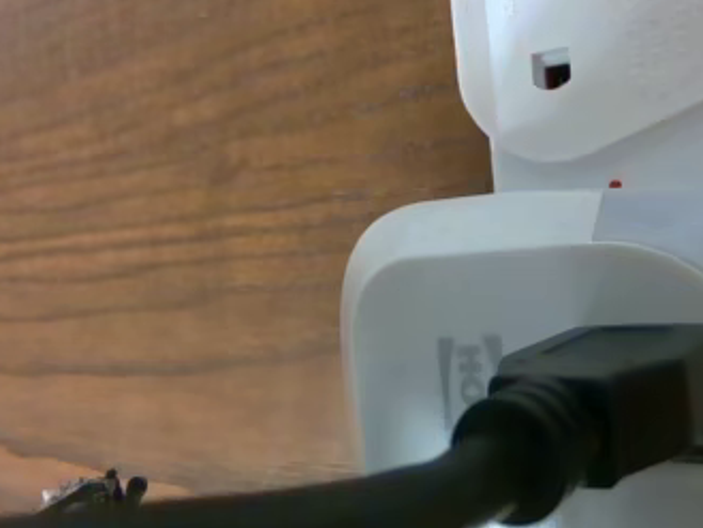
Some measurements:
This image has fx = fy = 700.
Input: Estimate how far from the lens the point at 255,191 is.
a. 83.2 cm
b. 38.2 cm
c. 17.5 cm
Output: c. 17.5 cm
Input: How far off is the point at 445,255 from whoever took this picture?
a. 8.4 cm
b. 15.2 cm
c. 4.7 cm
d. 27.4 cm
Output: a. 8.4 cm
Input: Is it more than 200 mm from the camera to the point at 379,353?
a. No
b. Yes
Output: a. No
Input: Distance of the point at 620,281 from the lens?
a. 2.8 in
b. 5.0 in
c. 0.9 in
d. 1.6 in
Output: a. 2.8 in
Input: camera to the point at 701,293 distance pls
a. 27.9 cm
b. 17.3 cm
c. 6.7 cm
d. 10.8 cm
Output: c. 6.7 cm
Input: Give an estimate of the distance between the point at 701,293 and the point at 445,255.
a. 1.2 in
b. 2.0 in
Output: a. 1.2 in
